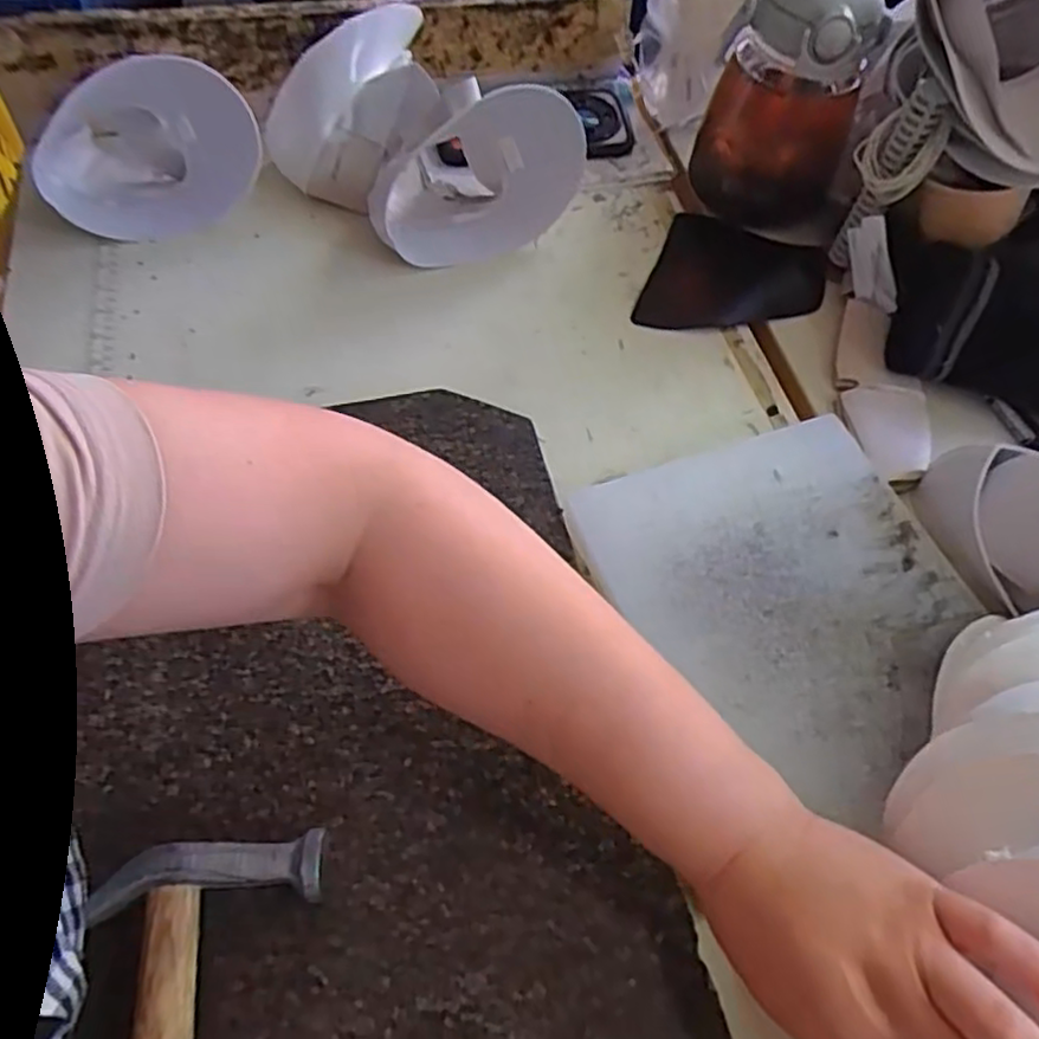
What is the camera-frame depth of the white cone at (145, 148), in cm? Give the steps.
Opposite edges: (31, 153), (262, 153)
Real size parallel to the image plane ~ 17.1 cm
Apparent size = 262 - 31 = 231 px
Focal length ~ 800 px
Depth = focal length * real size / apparent size = 800 * 17.1 / 231 = 59.2 cm
